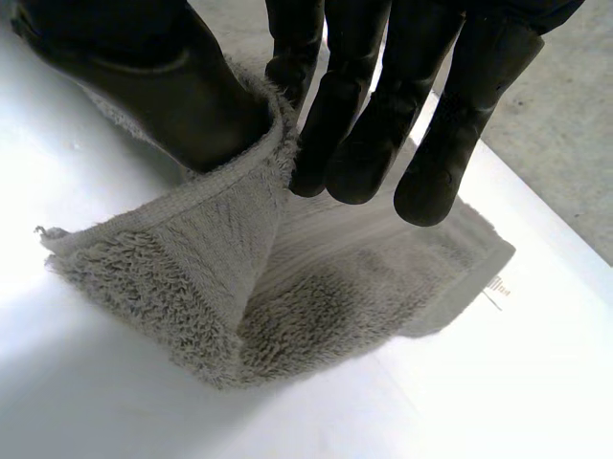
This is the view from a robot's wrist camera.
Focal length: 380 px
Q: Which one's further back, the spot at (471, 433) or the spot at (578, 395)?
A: The spot at (578, 395).
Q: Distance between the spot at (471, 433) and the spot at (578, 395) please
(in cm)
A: 15.3 cm.
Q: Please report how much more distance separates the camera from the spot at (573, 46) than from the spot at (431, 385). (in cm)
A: 25.6 cm.
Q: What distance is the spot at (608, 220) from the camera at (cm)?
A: 56.1 cm.
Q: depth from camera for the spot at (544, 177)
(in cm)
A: 59.7 cm.
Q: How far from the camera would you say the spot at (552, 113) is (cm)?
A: 56.9 cm.
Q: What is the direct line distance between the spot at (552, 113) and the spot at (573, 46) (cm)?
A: 9.2 cm.
